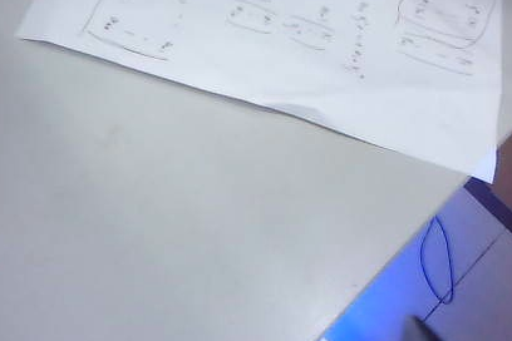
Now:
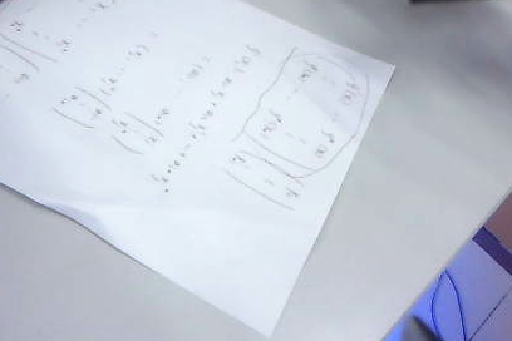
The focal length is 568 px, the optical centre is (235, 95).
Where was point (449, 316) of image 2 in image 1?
[438, 263]
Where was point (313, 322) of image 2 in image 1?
[310, 254]
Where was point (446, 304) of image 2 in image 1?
[435, 251]
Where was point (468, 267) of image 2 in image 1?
[458, 215]
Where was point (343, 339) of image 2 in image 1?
[340, 270]
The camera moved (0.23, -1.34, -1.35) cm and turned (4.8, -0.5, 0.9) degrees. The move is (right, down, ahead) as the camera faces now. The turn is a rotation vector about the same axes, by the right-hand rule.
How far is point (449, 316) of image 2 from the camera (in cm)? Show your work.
In image 1: (438, 263)
Lens distortion: small
Without the rotation = (438, 263) rotated by (-4.8, 0.5, -0.9) degrees = (453, 313)
Parallax in x = 453 - 449 = 4 px, too small to triangulate
Estimated depth ≈ 118.2 cm
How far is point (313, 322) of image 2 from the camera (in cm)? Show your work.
In image 1: (310, 254)
Lens distortion: small
Without the rotation = (310, 254) rotated by (-4.8, 0.5, -0.9) degrees = (320, 306)
Parallax in y = 306 - 322 = -16 px
Pixels from centre = 306 - 95 = 211 px
Depth = (focal length * move down - pixels from centre * move ahead) / parallax = (568 * (-1.34) - 211 * (-1.35)) / (-16) = (-761.12 - (-284.85)) / (-16) = -476.27 / (-16) = 29.8 cm
